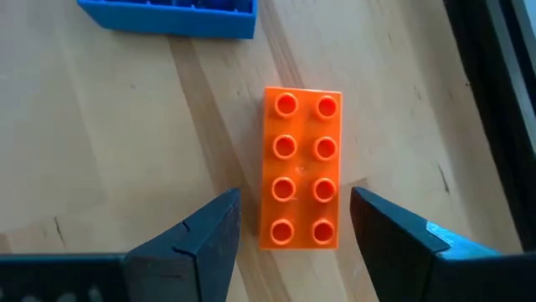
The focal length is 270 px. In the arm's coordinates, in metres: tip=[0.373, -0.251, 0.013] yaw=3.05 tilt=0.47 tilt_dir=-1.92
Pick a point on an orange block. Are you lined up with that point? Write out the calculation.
Orange block: pixel (303, 168)
Spot straight below the gripper: (299, 197)
Error right in the picture ≈ 0.001 m
Error up in the picture ≈ 0.012 m
Picture right, in the arm's axes = (cos(yaw), sin(yaw)) = (cos(3.05), sin(3.05)) = (-0.996, 0.091)
Picture up, in the arm's axes = (-sin(yaw), cos(yaw)) = (-0.091, -0.996)
Move = error right × picture right + error up × picture up = 0.001 × (-0.996, 0.091) + 0.012 × (-0.091, -0.996) = (-0.002, -0.012) m
Target = tip + move = (0.373, -0.251) + (-0.002, -0.012) = (0.371, -0.263) m
Length of the move = √((-0.002)² + (-0.012)²) = 0.012 m
Lined up (within 0.02 m)? 0.012 < 0.02, so yes
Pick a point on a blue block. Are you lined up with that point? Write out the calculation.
Blue block: pixel (167, 17)
Spot straight below the gripper: (299, 197)
Error right in the picture ≈ -0.054 m
Error up in the picture ≈ 0.070 m
Picture right, in the arm's axes = (cos(yaw), sin(yaw)) = (cos(3.05), sin(3.05)) = (-0.996, 0.091)
Picture up, in the arm's axes = (-sin(yaw), cos(yaw)) = (-0.091, -0.996)
Move = error right × picture right + error up × picture up = -0.054 × (-0.996, 0.091) + 0.070 × (-0.091, -0.996) = (0.047, -0.075) m
Target = tip + move = (0.373, -0.251) + (0.047, -0.075) = (0.420, -0.326) m
Length of the move = √(0.047² + (-0.075)²) = 0.089 m
Lined up (within 0.02 m)? 0.089 ≥ 0.02, so no
